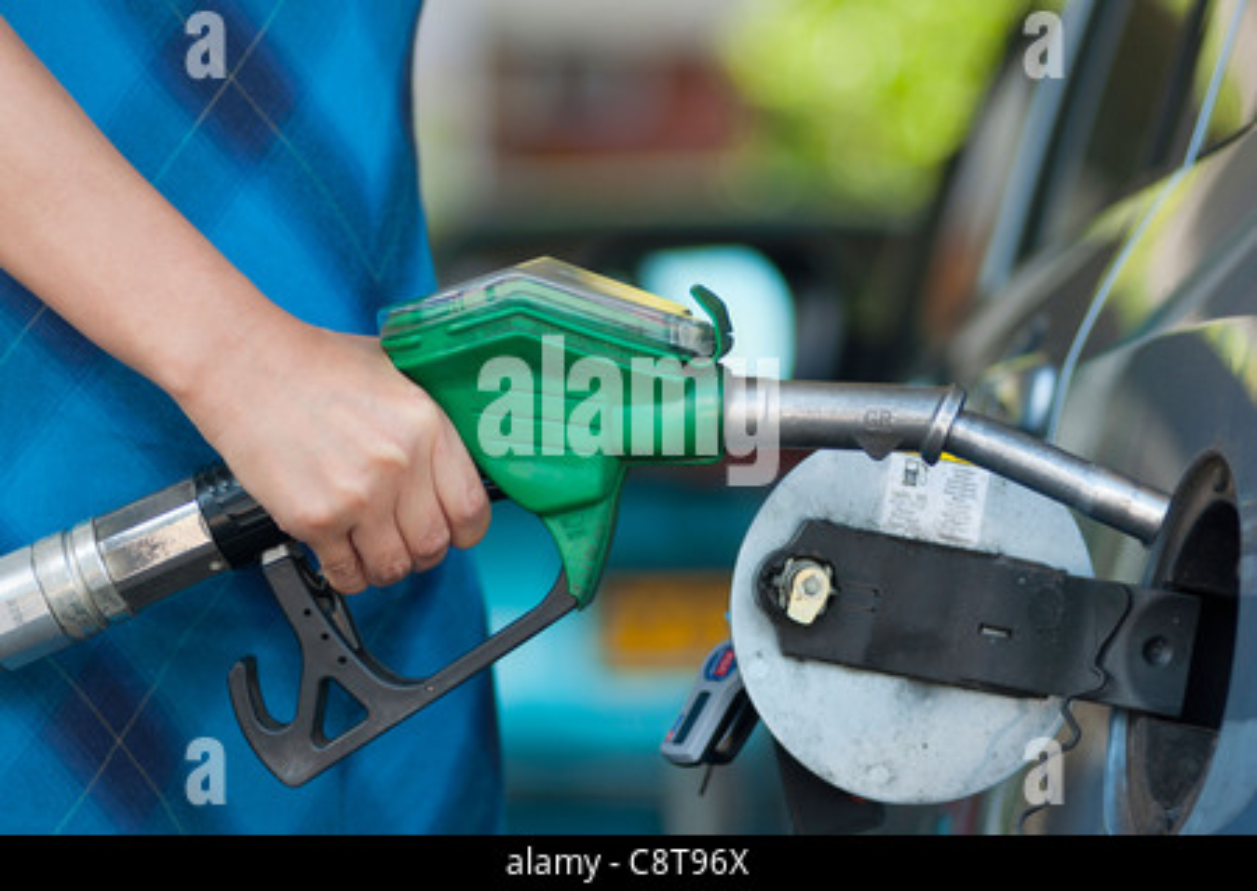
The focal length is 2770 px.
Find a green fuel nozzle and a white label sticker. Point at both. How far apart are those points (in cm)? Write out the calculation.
Green fuel nozzle: at (568, 389), depth ≈ 104.3 cm
White label sticker: at (934, 501), depth ≈ 109.5 cm
Offset in the image plane ≈ 15.0 cm
Depth offset = 109.5 - 104.3 = 5.2 cm
Straight-line distance = √(offset in the image plane² + depth offset²) = √(15.0² + 5.2²) = 15.9 cm
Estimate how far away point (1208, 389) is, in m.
1.082
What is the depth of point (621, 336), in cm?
102.8
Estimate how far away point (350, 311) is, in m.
1.209
